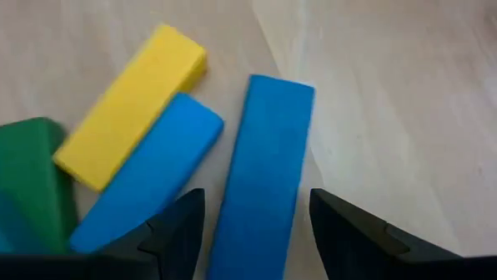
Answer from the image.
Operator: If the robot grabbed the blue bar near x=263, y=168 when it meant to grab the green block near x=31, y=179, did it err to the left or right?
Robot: right
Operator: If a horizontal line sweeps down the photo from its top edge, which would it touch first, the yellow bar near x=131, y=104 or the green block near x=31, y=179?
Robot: the yellow bar
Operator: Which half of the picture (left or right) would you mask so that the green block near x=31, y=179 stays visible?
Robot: right
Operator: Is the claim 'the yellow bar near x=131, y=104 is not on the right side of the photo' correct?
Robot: yes
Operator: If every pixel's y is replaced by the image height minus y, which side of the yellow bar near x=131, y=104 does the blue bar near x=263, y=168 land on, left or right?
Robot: right
